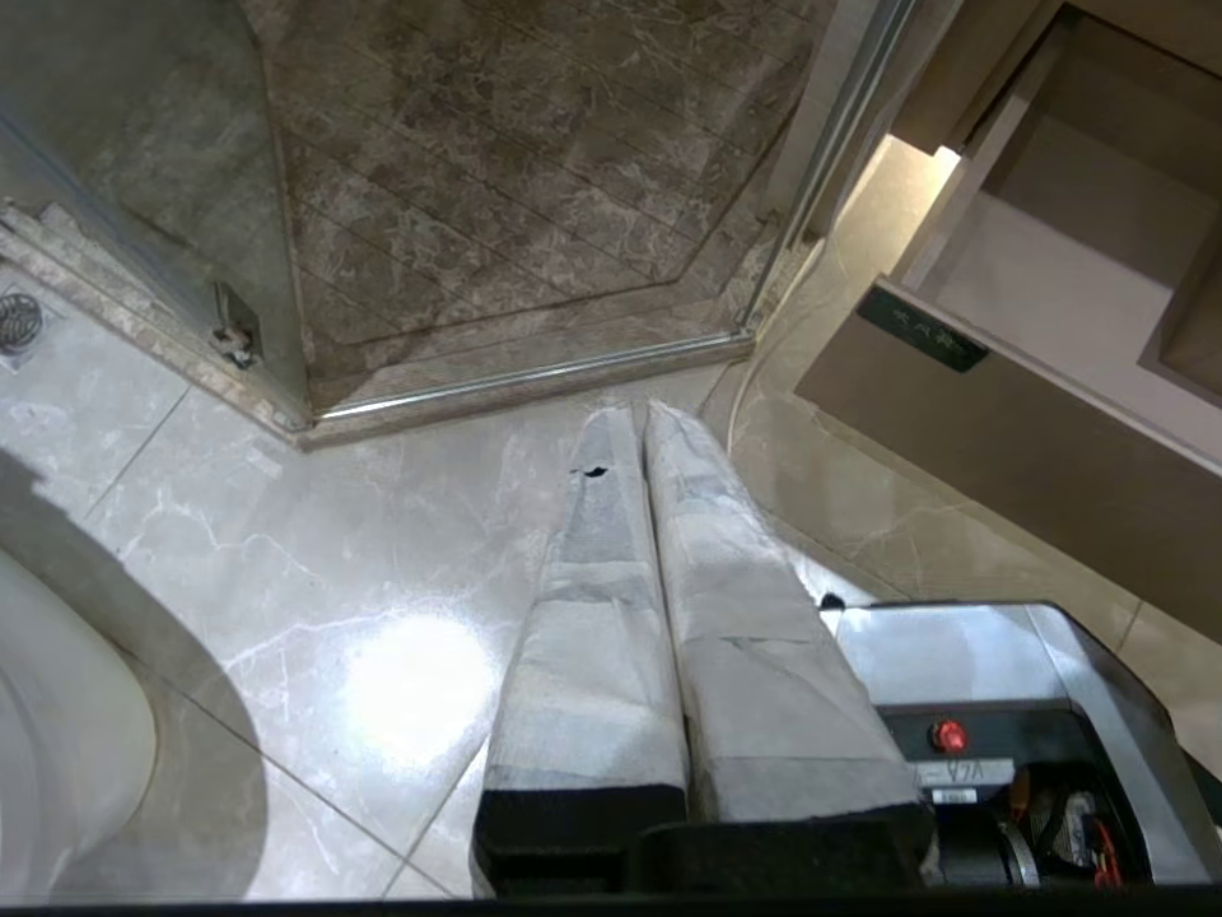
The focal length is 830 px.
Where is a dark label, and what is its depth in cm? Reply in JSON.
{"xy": [885, 310], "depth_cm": 60.5}
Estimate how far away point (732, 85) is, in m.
1.101
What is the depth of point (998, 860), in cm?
68.7
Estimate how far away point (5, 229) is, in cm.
99.4
